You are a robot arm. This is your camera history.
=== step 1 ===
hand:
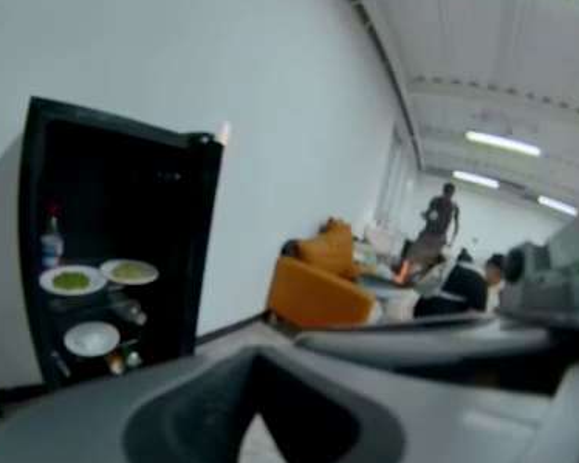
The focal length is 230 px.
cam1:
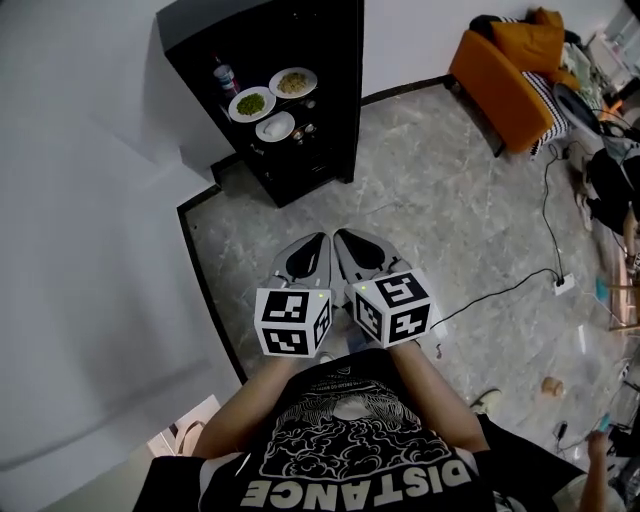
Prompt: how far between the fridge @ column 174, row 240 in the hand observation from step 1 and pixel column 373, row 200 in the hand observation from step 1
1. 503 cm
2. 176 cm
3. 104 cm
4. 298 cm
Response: 4.

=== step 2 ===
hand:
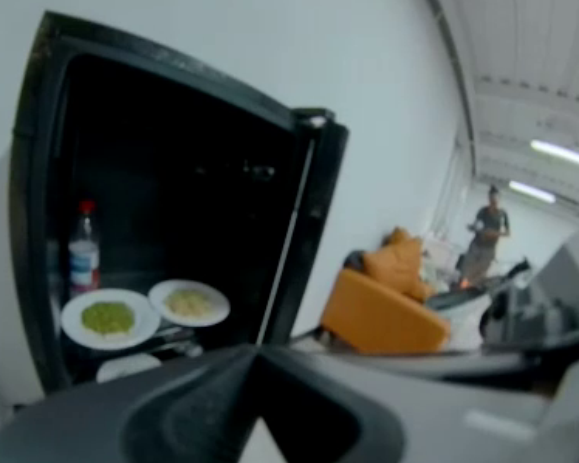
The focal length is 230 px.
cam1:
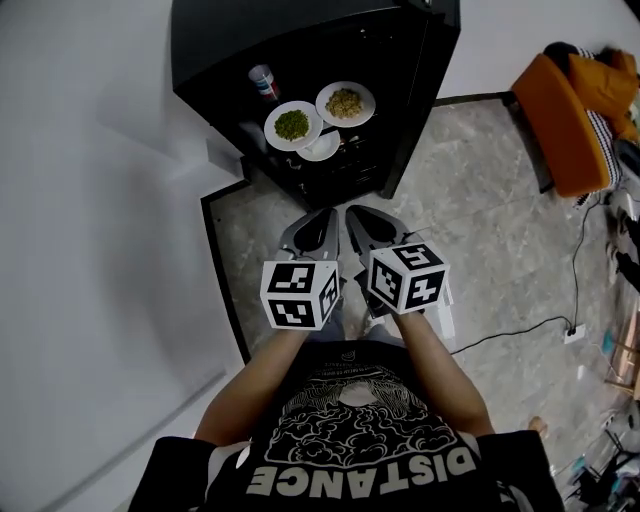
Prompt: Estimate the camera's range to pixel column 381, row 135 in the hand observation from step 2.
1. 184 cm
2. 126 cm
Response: 2.

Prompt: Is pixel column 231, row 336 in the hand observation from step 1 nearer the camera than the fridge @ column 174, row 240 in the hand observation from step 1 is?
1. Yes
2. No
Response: 2.

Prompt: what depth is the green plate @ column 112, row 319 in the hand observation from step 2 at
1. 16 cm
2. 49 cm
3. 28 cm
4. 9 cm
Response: 3.

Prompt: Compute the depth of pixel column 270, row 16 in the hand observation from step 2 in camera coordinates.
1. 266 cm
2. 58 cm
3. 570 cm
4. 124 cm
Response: 2.

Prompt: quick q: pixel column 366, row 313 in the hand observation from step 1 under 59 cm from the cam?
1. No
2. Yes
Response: 1.

